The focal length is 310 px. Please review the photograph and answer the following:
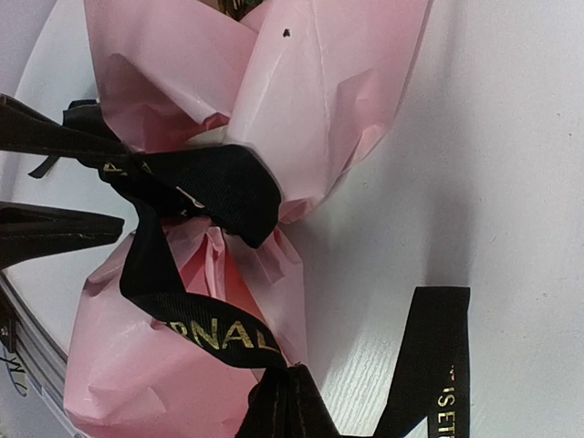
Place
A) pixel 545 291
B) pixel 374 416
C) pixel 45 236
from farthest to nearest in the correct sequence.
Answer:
pixel 374 416, pixel 545 291, pixel 45 236

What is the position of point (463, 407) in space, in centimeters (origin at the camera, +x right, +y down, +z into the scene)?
(9.6, 10.1, 12.9)

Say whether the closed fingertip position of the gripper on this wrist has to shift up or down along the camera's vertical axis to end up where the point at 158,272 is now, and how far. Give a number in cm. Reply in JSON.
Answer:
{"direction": "up", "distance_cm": 3.1}

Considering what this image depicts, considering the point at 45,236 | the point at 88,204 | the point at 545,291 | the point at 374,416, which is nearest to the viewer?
the point at 45,236

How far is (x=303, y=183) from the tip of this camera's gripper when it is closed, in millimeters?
71

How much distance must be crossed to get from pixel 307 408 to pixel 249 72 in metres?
0.101

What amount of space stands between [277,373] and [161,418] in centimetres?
10.5

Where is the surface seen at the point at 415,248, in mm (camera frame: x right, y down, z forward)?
(68, 15, 154)

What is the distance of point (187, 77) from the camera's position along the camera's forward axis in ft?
0.343

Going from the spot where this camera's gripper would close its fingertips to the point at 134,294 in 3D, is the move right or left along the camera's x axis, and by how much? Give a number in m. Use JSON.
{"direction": "left", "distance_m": 0.058}

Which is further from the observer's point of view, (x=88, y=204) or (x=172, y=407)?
(x=88, y=204)

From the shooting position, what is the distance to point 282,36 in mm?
89

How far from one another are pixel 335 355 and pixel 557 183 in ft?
0.519

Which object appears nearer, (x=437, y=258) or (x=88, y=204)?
(x=437, y=258)

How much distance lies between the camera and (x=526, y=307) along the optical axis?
0.128 meters

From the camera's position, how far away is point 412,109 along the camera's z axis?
15.9 centimetres

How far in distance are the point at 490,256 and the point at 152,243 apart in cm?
16.0

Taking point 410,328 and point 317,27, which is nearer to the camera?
point 317,27

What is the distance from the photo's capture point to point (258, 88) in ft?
0.315

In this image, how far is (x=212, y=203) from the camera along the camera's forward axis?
0.105 m

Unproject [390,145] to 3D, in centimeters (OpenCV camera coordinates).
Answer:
(5.7, -4.0, 16.3)

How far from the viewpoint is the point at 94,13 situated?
0.087 meters

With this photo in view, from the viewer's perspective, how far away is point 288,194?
12.2 cm

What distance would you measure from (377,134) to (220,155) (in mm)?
88

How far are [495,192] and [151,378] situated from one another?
0.197 m

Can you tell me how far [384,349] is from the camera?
155 millimetres

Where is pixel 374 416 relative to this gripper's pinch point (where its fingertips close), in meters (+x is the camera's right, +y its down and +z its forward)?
(0.049, 0.063, 0.059)
